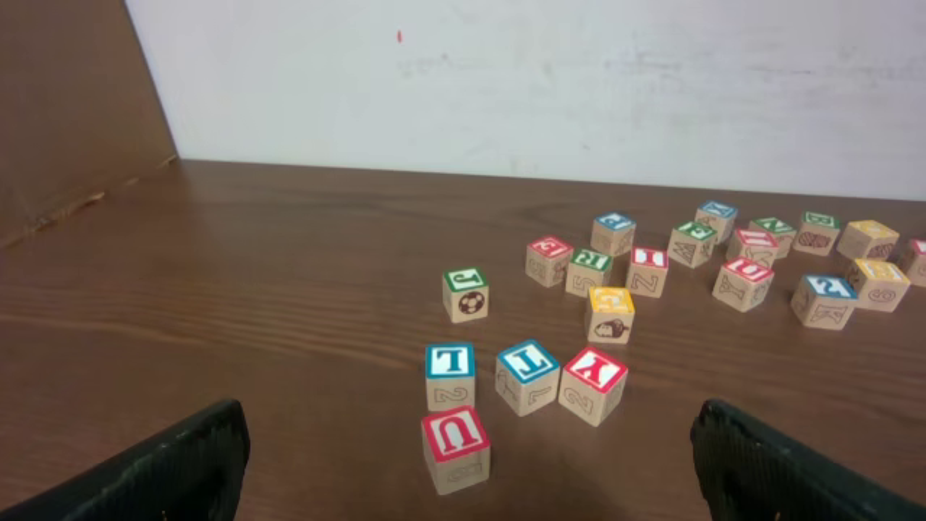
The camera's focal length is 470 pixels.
[INFO] the block at pixel [593, 382] left/right from fingers (millimeters): 76 to the right
[INFO] remaining stroke from the gripper tips to the block at pixel [593, 382] (millimeters): 149
